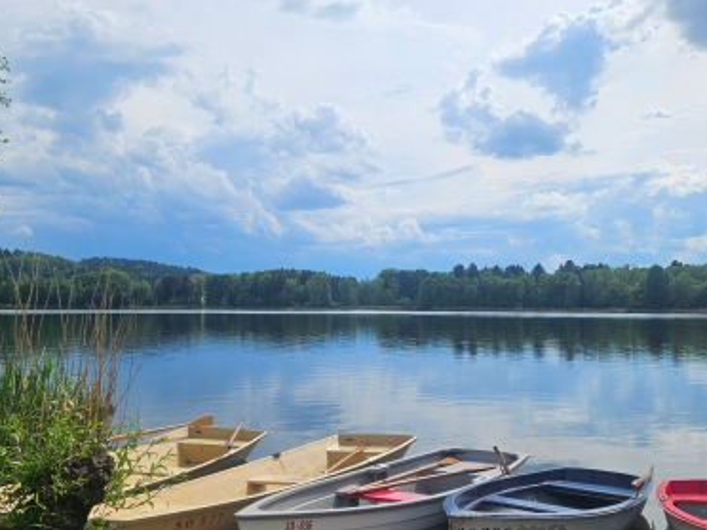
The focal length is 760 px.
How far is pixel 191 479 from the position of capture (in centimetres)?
1160

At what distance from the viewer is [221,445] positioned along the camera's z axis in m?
13.8

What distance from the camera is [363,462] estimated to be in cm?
1223

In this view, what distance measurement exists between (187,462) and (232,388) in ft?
67.0

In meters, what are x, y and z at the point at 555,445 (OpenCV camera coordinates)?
(5.92, 5.28, 21.61)

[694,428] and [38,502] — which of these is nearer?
[38,502]

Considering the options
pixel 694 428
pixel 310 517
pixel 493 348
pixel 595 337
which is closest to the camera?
pixel 310 517

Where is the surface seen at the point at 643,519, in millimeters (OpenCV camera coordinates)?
(4691, 4128, 11846)

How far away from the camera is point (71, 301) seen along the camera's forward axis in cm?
1269

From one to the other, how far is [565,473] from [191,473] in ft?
19.4

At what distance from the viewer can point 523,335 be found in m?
73.8

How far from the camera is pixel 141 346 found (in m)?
54.3

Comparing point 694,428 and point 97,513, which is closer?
point 97,513

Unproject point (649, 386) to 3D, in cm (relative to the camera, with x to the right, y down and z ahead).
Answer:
(1348, 556, 3352)

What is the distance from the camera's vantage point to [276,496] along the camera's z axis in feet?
30.1

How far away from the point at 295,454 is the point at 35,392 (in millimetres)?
4363

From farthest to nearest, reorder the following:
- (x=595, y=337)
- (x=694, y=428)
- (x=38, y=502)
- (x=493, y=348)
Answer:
(x=595, y=337), (x=493, y=348), (x=694, y=428), (x=38, y=502)

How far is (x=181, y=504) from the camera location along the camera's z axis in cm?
1023

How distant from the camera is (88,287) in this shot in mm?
16102

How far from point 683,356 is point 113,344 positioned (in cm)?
4421

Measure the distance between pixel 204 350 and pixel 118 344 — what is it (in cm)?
4296

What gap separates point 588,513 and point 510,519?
1.35m

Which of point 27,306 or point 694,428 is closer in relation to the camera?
point 27,306
